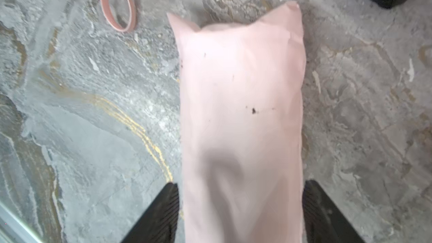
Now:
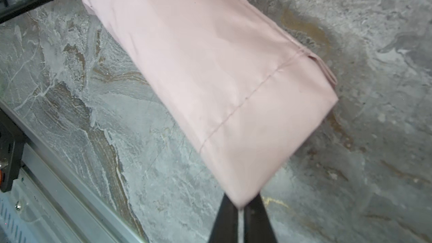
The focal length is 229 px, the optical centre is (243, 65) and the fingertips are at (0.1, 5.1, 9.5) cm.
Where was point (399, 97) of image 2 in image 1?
[345, 208]
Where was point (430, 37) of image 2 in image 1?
[376, 174]
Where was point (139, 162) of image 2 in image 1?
[86, 194]
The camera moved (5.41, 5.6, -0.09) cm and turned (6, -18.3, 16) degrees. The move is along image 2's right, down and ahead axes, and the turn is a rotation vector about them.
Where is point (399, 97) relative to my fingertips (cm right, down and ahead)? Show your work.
In image 1: (345, 208)
Lens distortion: small, but non-square pixels can throw off triangulation
Depth ≈ 10.5 cm
Right of the camera = (x - centre x) × depth / focal length = (399 - 243) × 10.5 / 229 = 7.2 cm
Down from the camera = (y - centre y) × depth / focal length = (97 - 65) × 10.5 / 229 = 1.5 cm
From the fingertips = (right, down, depth) - fingertips = (7.2, 1.5, 10.5) - (0.1, 5.1, 9.5) = (7.1, -3.6, 1.0) cm
Is that point where the fingertips would close? no
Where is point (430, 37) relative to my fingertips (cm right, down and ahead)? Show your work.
In image 1: (376, 174)
Lens distortion: small, but non-square pixels can throw off triangulation
Depth ≈ 10.1 cm
Right of the camera = (x - centre x) × depth / focal length = (430 - 243) × 10.1 / 229 = 8.2 cm
Down from the camera = (y - centre y) × depth / focal length = (37 - 65) × 10.1 / 229 = -1.2 cm
From the fingertips = (right, down, depth) - fingertips = (8.2, -1.2, 10.1) - (0.1, 5.1, 9.5) = (8.1, -6.3, 0.6) cm
Is that point where the fingertips would close? no
